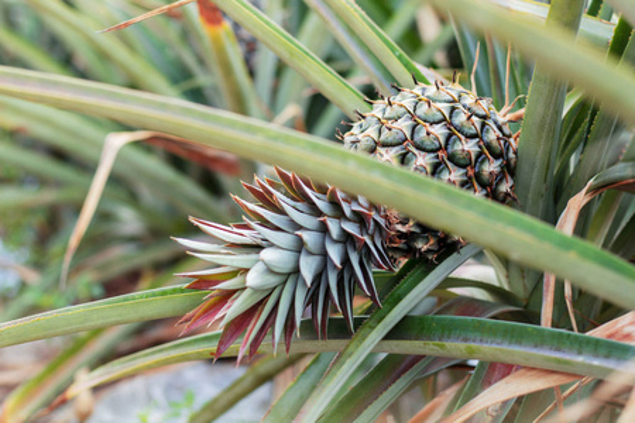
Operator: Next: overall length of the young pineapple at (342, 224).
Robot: close to 25.0 cm
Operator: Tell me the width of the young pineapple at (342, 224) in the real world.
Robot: Somewhere near 10.6 cm.
